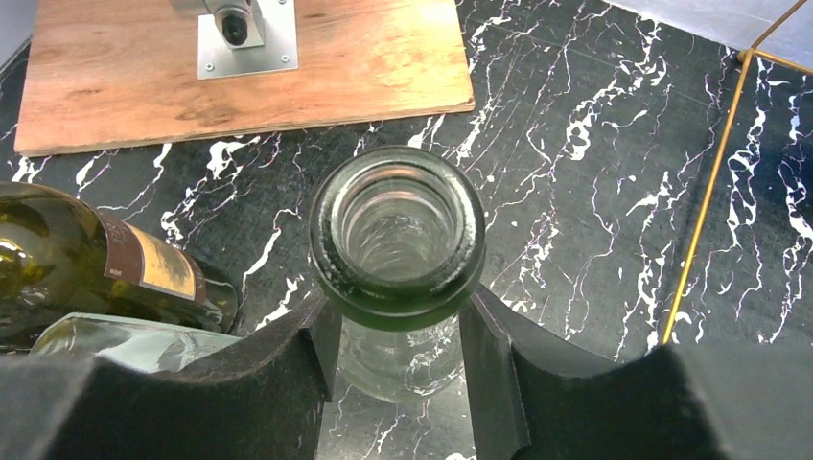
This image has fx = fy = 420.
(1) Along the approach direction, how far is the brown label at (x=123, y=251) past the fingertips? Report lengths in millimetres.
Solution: Approx. 46 millimetres.
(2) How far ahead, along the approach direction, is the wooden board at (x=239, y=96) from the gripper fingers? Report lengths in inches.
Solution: Approx. 11.2 inches.
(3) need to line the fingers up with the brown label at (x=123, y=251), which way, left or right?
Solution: Left, judging by the image.
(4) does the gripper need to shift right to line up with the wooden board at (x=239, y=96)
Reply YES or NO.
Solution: NO
